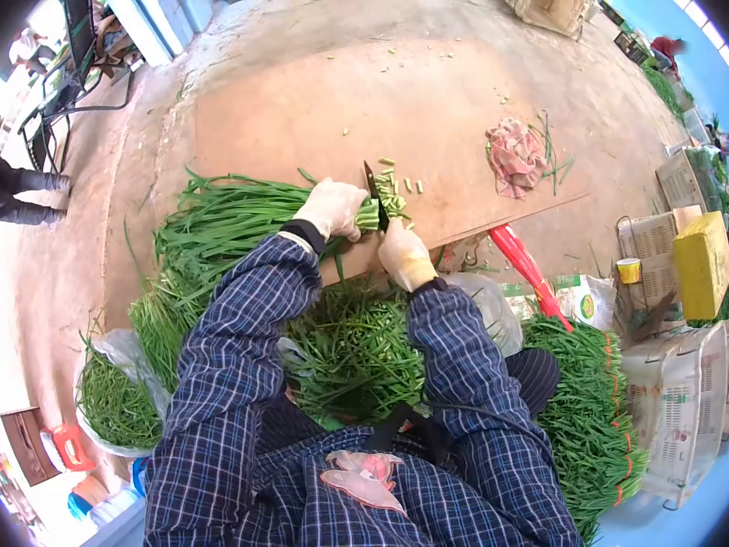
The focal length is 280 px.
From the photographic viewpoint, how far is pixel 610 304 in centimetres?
90.4

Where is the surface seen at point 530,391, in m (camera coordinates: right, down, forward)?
(0.277, 0.196, 0.376)

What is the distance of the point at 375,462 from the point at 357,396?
34.0 centimetres

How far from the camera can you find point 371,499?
185mm

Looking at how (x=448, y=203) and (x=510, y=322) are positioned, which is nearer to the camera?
(x=448, y=203)

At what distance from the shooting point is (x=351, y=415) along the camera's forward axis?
593mm

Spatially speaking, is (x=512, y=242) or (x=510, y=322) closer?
(x=512, y=242)

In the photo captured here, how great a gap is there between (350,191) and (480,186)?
27.8 cm

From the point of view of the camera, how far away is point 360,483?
20.4 centimetres

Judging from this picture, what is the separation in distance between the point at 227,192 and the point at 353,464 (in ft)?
1.643

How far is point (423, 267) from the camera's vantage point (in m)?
0.380

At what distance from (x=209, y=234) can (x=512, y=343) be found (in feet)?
2.339

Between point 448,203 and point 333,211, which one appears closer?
point 333,211

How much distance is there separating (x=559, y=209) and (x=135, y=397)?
180.0 centimetres

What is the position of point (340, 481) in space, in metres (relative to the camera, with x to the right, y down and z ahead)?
(-0.022, 0.188, 0.201)

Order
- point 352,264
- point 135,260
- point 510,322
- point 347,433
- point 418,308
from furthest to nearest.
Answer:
point 135,260 > point 510,322 > point 352,264 > point 347,433 > point 418,308

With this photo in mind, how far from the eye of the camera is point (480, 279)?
25.10 inches

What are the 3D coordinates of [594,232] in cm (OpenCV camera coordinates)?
(107.0, -19.3, 96.6)

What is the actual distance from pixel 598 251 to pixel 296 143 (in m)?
1.323

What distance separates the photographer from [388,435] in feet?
1.343

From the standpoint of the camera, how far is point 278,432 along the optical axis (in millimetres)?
406

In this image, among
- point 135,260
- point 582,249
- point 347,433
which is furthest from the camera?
point 582,249

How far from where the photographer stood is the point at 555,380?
381 millimetres
